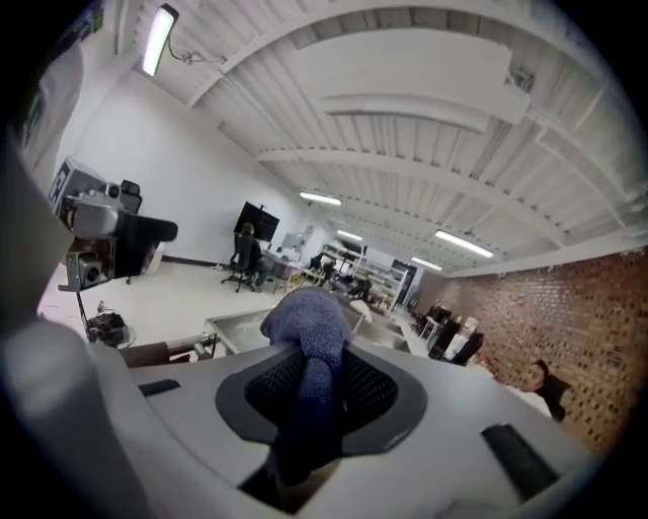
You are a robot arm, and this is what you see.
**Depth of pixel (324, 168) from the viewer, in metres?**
2.82

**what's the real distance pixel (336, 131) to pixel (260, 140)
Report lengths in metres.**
1.73

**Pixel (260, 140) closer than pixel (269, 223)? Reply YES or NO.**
YES

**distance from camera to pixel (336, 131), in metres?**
1.74

